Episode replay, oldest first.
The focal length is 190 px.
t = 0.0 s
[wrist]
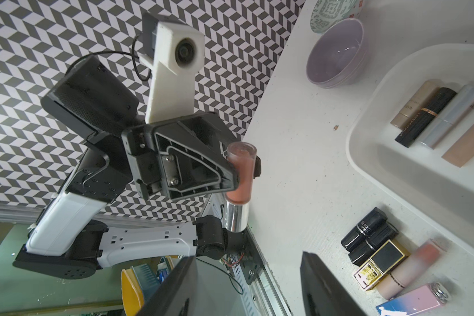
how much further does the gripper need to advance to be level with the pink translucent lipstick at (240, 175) Approx. 0.059 m.
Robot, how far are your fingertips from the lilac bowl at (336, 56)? 0.435 m in a straight line.
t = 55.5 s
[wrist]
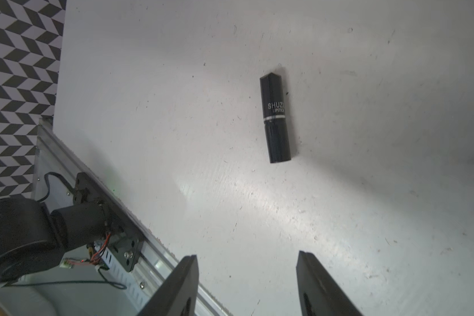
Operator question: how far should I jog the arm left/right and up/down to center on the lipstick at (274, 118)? Move the gripper 0.031 m to the right and 0.037 m up.
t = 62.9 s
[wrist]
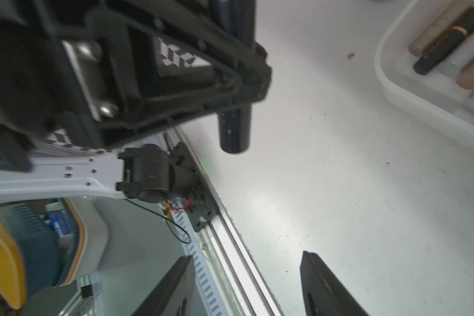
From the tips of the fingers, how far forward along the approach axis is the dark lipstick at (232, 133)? Looks like 0.043 m.
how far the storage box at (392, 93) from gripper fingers That's about 0.239 m.
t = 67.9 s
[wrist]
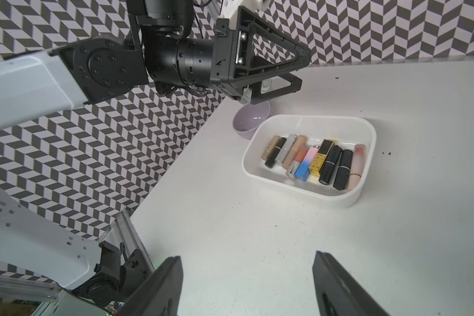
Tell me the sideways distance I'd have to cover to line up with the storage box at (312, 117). Looks like 0.155 m to the right.
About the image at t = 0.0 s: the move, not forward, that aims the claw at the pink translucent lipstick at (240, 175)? Translate 0.000 m to the left and 0.009 m up.
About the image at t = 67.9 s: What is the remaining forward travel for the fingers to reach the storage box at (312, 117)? The storage box at (312, 117) is 0.325 m ahead.
